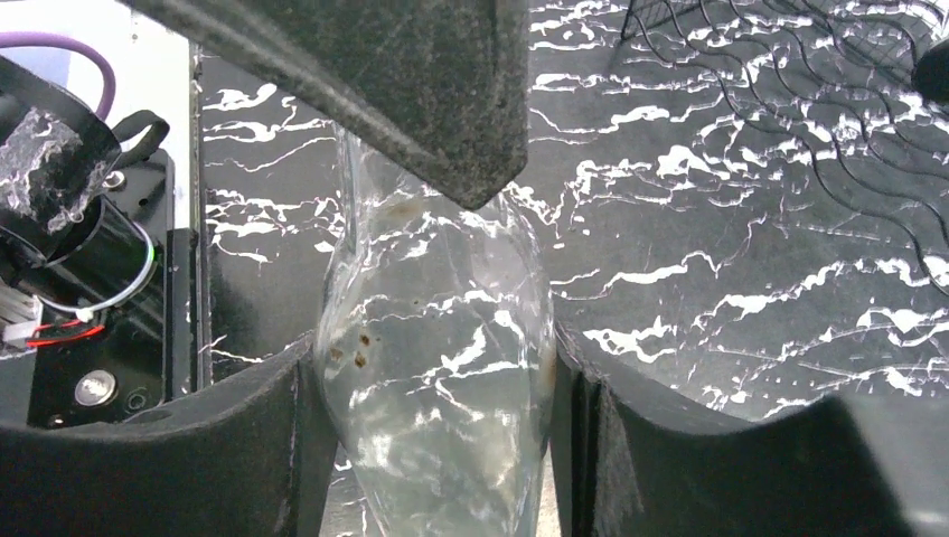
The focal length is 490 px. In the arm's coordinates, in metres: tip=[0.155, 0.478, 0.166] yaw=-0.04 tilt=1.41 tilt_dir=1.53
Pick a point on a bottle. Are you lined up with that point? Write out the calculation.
Bottle: at (437, 347)
Where the gripper would land if lowered vertically: (449, 330)
Gap right in the picture ≈ -0.003 m
Gap up in the picture ≈ -0.022 m
Picture right, in the arm's axes = (cos(yaw), sin(yaw)) = (cos(-0.04), sin(-0.04)) = (0.999, -0.040)
Picture up, in the arm's axes = (-sin(yaw), cos(yaw)) = (0.040, 0.999)
Move = gap right × picture right + gap up × picture up = -0.003 × (0.999, -0.040) + (-0.022) × (0.040, 0.999) = (-0.004, -0.022) m
Goal = tip + move = (0.155, 0.478) + (-0.004, -0.022) = (0.151, 0.456) m
Length of the move = √((-0.004)² + (-0.022)²) = 0.022 m
Lined up (within 0.02 m)? 0.022 ≥ 0.02, so no
